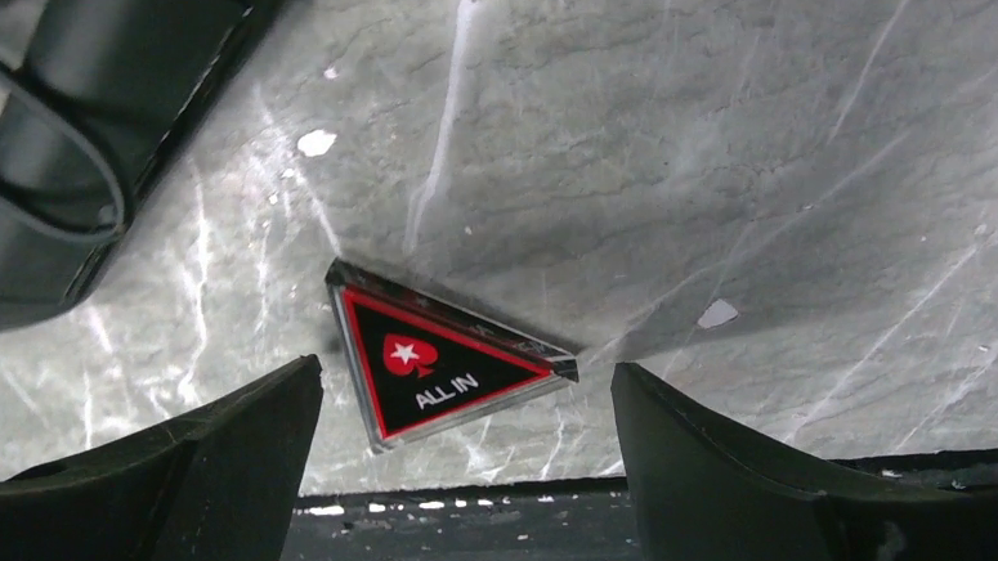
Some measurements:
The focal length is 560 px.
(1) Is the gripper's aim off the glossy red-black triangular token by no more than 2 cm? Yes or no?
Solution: Yes
